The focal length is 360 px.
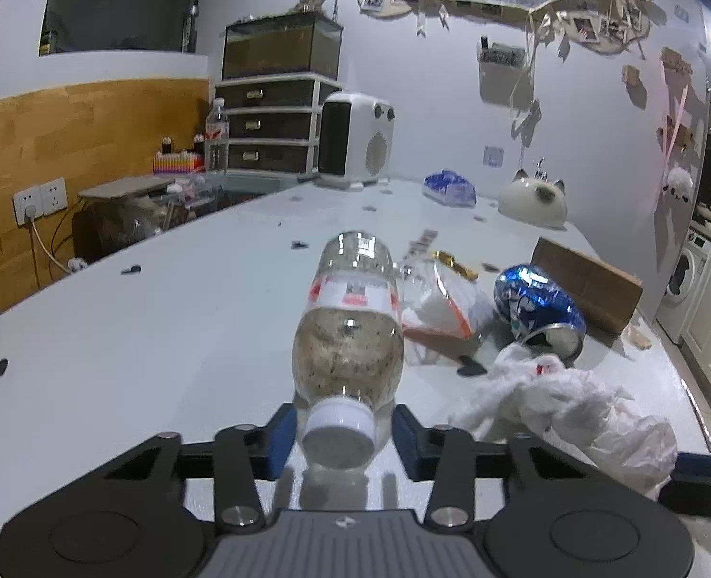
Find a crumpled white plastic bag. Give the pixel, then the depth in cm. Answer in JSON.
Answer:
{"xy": [570, 410], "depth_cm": 15.7}

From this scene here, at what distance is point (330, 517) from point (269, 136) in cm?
97.7

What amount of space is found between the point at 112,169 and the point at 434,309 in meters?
1.059

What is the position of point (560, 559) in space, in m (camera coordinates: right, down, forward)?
(0.035, 0.043, 0.039)

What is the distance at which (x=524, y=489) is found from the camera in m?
0.064

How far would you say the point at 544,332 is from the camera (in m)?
0.236

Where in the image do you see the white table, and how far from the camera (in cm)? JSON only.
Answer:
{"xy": [154, 343], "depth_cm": 24.4}

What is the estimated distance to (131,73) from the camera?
801 mm

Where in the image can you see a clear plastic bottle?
(350, 325)

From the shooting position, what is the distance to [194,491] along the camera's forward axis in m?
0.140

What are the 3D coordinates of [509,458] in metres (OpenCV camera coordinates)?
(0.042, 0.045, 0.082)

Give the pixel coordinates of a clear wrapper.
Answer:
(440,306)

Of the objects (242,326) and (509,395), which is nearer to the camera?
(509,395)

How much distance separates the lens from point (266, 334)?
10.66 inches

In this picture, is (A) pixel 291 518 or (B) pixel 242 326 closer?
(A) pixel 291 518

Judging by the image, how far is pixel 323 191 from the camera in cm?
78.1

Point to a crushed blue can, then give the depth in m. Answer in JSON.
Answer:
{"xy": [539, 310], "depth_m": 0.241}

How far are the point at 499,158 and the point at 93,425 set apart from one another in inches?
41.03

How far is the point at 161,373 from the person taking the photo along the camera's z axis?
0.215 m

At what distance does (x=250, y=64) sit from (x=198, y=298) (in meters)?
0.857

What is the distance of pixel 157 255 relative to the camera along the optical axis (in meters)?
0.402

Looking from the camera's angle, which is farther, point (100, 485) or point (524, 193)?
point (524, 193)

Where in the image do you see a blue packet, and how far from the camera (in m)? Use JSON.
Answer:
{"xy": [449, 186], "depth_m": 0.767}
